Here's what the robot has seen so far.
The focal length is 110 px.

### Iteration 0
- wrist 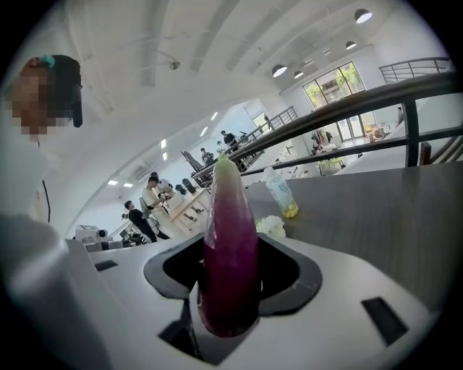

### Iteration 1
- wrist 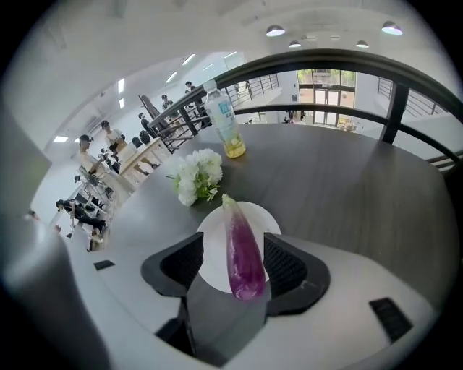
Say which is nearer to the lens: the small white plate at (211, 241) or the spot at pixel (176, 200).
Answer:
the small white plate at (211, 241)
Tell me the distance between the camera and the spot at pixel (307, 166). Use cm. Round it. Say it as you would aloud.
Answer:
twenty-two centimetres
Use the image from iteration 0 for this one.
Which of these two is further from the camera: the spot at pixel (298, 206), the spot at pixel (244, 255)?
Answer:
the spot at pixel (298, 206)
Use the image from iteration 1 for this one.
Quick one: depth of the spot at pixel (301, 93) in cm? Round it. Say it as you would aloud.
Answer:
four hundred nine centimetres
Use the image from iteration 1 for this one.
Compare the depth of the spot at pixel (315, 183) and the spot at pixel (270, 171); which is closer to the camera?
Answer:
the spot at pixel (315, 183)
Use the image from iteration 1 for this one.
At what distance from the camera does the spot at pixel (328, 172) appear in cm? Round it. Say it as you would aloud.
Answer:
nineteen centimetres
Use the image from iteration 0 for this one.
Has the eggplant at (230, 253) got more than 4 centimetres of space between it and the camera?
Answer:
yes
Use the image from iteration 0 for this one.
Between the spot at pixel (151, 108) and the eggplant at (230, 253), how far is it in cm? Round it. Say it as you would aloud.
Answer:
three hundred fifteen centimetres
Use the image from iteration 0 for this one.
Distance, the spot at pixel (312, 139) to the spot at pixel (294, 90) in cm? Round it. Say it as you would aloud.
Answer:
two hundred seventy-nine centimetres
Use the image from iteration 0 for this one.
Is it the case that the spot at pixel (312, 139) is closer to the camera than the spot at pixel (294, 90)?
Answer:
no
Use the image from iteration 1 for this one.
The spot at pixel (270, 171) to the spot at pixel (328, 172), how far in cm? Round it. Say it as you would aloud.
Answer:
thirteen centimetres
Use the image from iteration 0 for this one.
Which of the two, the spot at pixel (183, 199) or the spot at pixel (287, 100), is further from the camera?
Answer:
the spot at pixel (287, 100)
